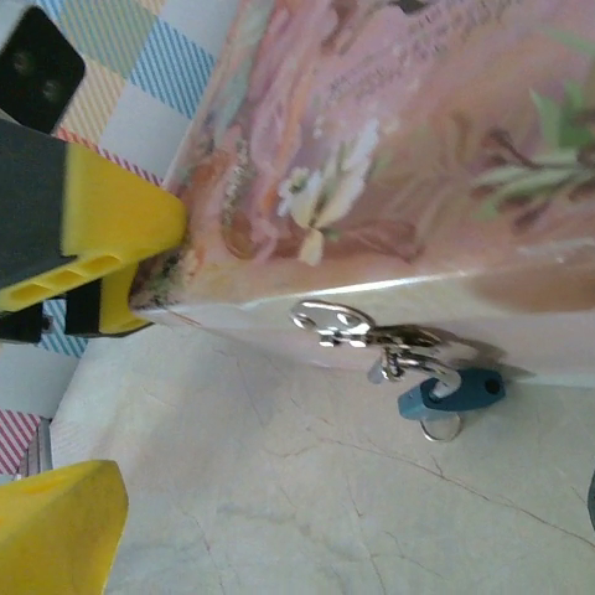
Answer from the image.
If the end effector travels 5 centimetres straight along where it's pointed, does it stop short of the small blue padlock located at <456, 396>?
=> Nope
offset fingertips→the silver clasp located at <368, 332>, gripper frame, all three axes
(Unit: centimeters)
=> For the tool tip to get to the silver clasp located at <368, 332>, move it 0.2 centimetres right, 2.0 centimetres up and 2.2 centimetres forward.
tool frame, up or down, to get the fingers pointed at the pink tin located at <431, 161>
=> In the gripper's frame, the vertical direction toward the pink tin located at <431, 161> is up.
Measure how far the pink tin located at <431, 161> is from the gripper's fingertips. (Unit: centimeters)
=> The pink tin located at <431, 161> sits 6.0 centimetres from the gripper's fingertips.
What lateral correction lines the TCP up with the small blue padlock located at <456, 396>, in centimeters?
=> Taken left-right from the claw, the small blue padlock located at <456, 396> is located 2.7 centimetres right.
